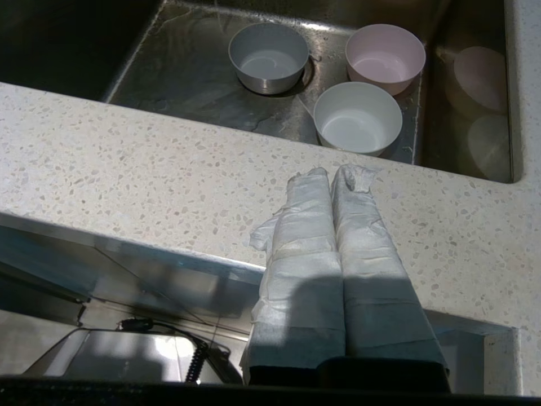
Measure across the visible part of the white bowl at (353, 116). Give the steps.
Physical span ≈ 12.9 cm
Edge pixels: (313, 108), (402, 126)
Apparent span = √((402 - 313)² + (126 - 108)²) = 91 px
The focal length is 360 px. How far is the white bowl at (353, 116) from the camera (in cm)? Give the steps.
Depth = focal length × physical span / apparent span = 360 × 12.9 / 91 = 51.0 cm
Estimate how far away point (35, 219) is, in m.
0.233
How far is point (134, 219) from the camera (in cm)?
23.4
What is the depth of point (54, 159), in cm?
25.2
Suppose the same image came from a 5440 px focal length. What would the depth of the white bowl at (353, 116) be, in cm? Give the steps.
Depth = focal length × physical span / apparent span = 5440 × 12.9 / 91 = 771.2 cm
